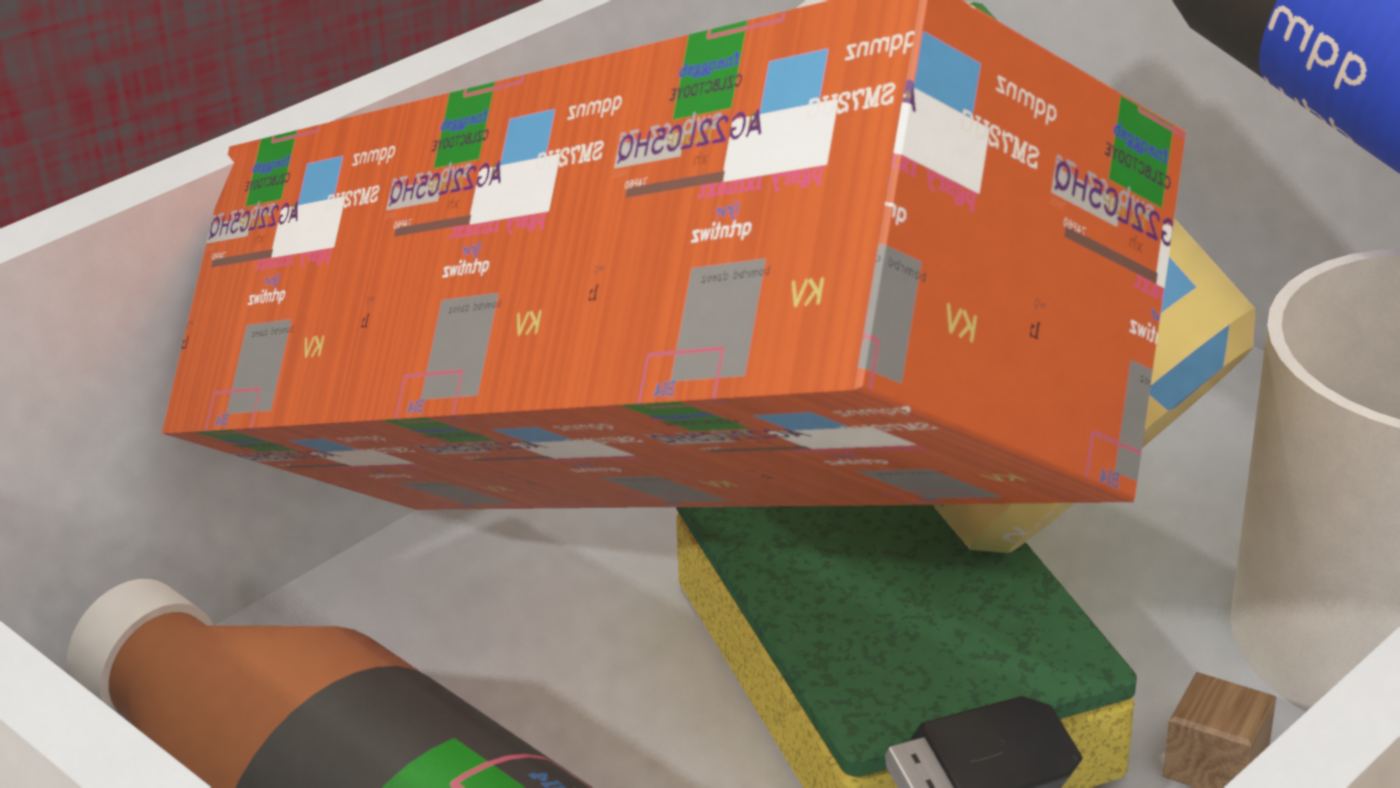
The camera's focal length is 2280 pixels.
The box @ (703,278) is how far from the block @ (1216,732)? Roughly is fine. Around 0.18 meters, point to point.
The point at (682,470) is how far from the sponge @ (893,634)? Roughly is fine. Around 0.09 meters, point to point.
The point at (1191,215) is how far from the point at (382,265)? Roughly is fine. Around 0.28 meters, point to point.
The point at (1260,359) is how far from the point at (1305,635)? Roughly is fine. Around 0.15 meters, point to point.
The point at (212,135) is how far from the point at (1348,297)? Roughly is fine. Around 0.67 meters, point to point.
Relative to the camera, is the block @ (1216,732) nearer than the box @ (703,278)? Nope.
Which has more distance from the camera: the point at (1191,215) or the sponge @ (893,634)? It's the point at (1191,215).
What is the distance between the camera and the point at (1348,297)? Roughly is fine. That's 0.53 meters.
